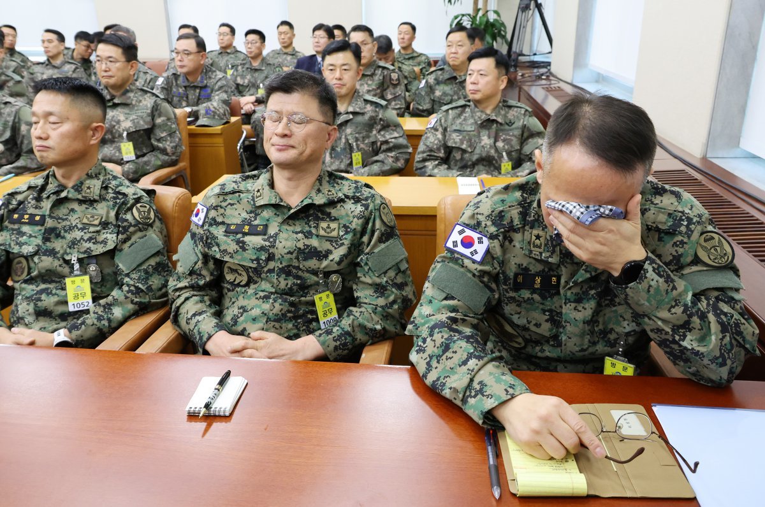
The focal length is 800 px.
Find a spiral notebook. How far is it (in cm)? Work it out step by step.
Position in the image: (222, 399)
Edges: (186, 407), (246, 385)
Span in the image = sqrt((246 - 186)^2 + (407 - 385)^2) = 64 px
True span: about 10.5 cm
Distance from the camera = focal length * true span / span in the image = 800 * 10.5 / 64 = 131.2 cm
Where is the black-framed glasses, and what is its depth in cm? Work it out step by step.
Position in the image: (631, 432)
Edges: (579, 414), (697, 461)
Span in the image = sqrt((697 - 579)^2 + (461 - 414)^2) = 127 px
True span: about 19.3 cm
Distance from the camera = focal length * true span / span in the image = 800 * 19.3 / 127 = 121.6 cm
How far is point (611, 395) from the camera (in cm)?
130.4
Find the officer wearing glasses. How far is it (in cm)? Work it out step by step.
Position in the image: (293, 246)
Edges: (279, 357), (313, 74)
Span in the image = sqrt((313 - 279)^2 + (357 - 74)^2) = 285 px
True span: about 66.1 cm
Distance from the camera = focal length * true span / span in the image = 800 * 66.1 / 285 = 185.5 cm
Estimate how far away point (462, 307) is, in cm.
146.0
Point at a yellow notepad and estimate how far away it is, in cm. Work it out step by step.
Position in the image: (546, 474)
Edges: (510, 460), (586, 489)
Span in the image = sqrt((586 - 510)^2 + (489 - 460)^2) = 81 px
True span: about 11.2 cm
Distance from the camera = focal length * true span / span in the image = 800 * 11.2 / 81 = 110.6 cm
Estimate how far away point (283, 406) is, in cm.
128.5
